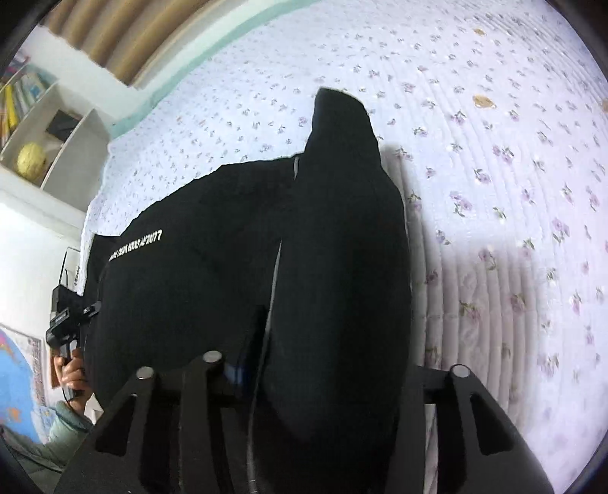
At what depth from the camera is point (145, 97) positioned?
0.641 meters

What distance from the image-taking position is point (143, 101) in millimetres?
639

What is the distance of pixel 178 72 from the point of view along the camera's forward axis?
55.8 cm

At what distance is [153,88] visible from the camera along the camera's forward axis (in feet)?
2.061
